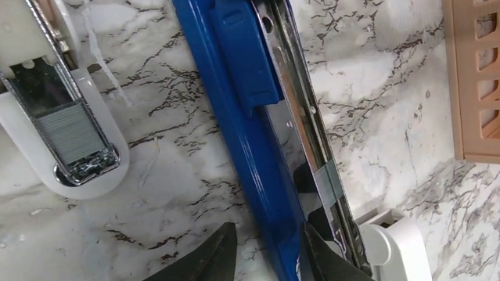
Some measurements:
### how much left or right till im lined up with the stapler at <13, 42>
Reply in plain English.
Relative to the jaws, the side-to-side position of the stapler at <13, 42> is 6.0 cm to the left.

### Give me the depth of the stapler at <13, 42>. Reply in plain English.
The stapler at <13, 42> lies at roughly 8.3 cm from the camera.

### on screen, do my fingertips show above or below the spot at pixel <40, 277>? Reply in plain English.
The fingertips appear above the spot at pixel <40, 277> in the frame.

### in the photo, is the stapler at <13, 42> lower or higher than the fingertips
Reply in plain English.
The stapler at <13, 42> is higher in the photo.

